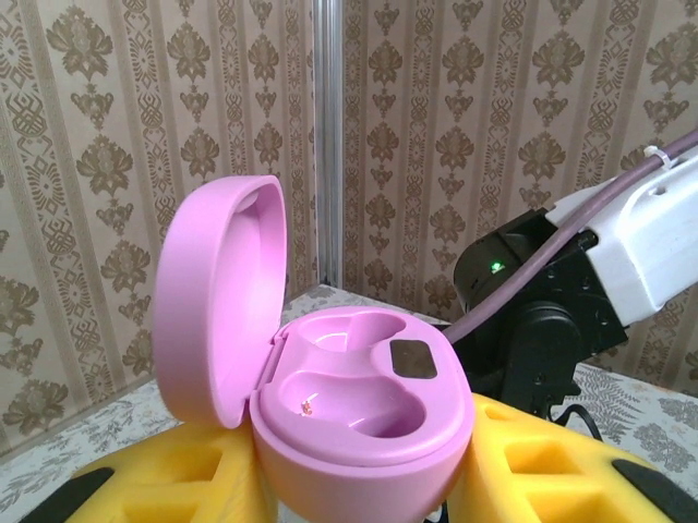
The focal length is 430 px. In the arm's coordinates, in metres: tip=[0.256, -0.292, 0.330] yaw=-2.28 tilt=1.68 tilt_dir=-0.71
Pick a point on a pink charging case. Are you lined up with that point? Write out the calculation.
Pink charging case: pixel (360, 403)
Spot straight below the gripper: (360, 417)
Gap right in the picture ≈ -0.001 m
Gap up in the picture ≈ -0.011 m (measured in the arm's xy plane; from this camera angle, the point appears above the landing spot)
Picture right, in the arm's axes = (cos(yaw), sin(yaw)) = (cos(-2.28), sin(-2.28)) = (-0.651, -0.759)
Picture up, in the arm's axes = (-sin(yaw), cos(yaw)) = (0.759, -0.651)
Move = gap right × picture right + gap up × picture up = -0.001 × (-0.651, -0.759) + (-0.011) × (0.759, -0.651) = (-0.008, 0.008) m
Target = tip + move = (0.256, -0.292) + (-0.008, 0.008) = (0.248, -0.284) m
Distance to move = √((-0.008)² + 0.008²) = 0.011 m
Lined up (within 0.02 m)? 0.011 < 0.02, so yes
